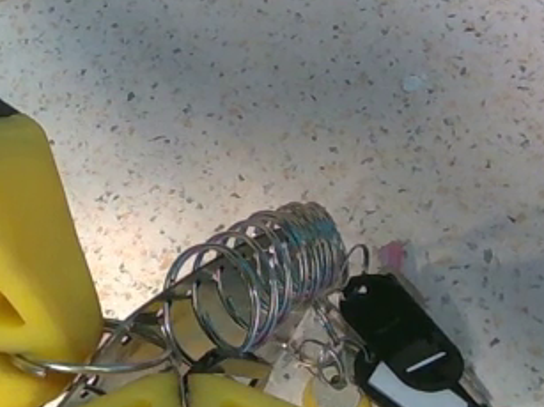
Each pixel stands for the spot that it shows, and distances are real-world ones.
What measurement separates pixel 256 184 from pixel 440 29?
9.7cm

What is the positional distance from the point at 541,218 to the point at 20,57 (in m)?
0.230

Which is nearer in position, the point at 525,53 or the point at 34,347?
the point at 34,347

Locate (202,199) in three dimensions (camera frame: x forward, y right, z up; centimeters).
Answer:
(27.6, -2.8, 0.2)

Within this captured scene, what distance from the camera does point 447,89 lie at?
0.276m

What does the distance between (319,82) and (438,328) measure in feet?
0.347

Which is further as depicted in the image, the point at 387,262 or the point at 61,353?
the point at 387,262

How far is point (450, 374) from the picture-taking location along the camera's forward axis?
0.238m

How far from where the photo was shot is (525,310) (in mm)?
248

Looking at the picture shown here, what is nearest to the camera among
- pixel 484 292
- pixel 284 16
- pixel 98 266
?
pixel 484 292

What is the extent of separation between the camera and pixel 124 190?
0.926 ft

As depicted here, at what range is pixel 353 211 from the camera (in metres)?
0.267

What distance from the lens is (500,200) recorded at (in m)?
0.261

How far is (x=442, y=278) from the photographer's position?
0.255 metres

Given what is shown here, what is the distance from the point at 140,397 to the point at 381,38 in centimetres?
23.1

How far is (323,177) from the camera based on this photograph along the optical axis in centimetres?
27.2

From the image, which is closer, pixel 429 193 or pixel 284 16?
pixel 429 193

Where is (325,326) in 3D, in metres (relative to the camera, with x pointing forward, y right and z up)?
(0.246, 0.017, -0.042)

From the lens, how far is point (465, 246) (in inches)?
10.12

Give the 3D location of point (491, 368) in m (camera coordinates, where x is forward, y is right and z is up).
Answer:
(0.244, 0.071, -0.054)

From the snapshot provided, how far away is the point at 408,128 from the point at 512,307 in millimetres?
74

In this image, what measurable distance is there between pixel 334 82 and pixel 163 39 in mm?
78

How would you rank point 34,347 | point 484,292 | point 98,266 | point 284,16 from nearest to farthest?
1. point 34,347
2. point 484,292
3. point 98,266
4. point 284,16
